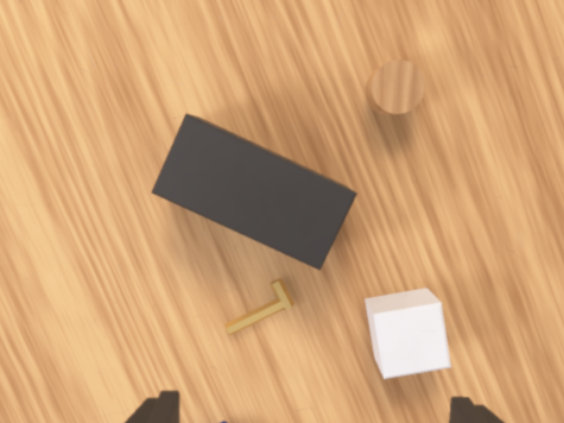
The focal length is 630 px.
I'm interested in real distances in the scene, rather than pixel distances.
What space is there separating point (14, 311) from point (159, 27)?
15.1 centimetres

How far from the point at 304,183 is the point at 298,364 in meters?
0.101

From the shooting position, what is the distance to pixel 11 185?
0.296 m

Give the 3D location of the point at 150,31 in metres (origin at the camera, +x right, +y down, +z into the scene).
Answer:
(-0.060, -0.082, 0.288)

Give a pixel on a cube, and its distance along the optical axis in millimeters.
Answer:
[407, 333], 275 millimeters

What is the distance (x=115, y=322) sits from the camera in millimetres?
304

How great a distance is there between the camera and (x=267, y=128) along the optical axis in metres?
0.294

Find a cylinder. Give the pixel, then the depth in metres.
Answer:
[394, 88], 0.272 metres

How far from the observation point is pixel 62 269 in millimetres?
300

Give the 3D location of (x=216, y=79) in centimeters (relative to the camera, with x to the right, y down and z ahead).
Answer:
(-3.0, -6.1, 29.1)

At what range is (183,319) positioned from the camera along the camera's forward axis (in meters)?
0.304

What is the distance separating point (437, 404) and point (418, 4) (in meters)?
0.189

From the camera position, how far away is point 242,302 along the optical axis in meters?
0.303

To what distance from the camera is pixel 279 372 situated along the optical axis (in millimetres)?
307

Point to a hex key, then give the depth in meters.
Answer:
(263, 310), 0.298 meters

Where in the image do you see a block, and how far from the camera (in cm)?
(253, 191), 25.2 cm

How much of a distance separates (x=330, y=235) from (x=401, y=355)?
0.216 ft

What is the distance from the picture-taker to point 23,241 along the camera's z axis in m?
0.299
